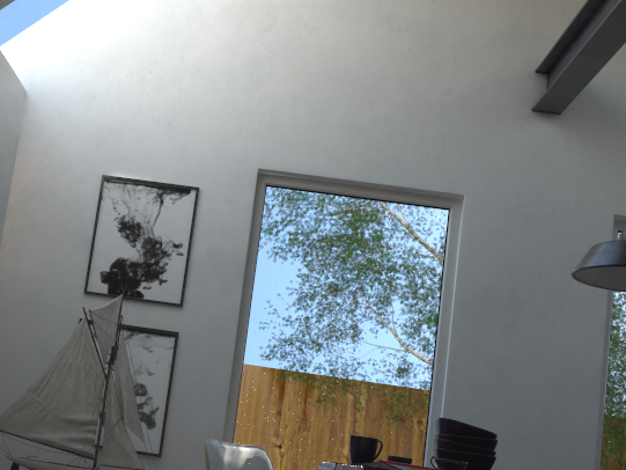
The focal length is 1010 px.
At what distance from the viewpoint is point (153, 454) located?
14.9 ft

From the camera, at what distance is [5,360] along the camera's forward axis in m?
4.60

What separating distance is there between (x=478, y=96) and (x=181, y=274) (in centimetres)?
167

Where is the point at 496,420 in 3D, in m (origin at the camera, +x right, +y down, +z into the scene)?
(0.82, 0.85, 4.69)

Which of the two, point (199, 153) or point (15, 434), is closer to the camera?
point (15, 434)

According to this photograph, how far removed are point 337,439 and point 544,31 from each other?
7.26 feet

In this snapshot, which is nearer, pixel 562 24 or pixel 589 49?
pixel 589 49

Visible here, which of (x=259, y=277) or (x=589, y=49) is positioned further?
(x=259, y=277)

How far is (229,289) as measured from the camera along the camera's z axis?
4.74 m

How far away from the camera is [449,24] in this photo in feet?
16.7

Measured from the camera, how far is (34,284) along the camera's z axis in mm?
4686

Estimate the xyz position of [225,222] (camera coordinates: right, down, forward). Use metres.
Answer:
(-0.42, -0.06, 4.81)

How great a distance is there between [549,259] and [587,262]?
4.99 ft

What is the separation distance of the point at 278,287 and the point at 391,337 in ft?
1.91

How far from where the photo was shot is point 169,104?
4.92m

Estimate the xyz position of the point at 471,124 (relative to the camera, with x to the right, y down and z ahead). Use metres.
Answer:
(0.75, -0.52, 4.98)

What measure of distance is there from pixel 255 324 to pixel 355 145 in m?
0.99

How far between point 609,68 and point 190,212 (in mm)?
2126

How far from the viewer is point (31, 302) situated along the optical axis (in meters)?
4.67

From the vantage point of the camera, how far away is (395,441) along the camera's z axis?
4729 millimetres

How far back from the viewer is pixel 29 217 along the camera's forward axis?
475 centimetres
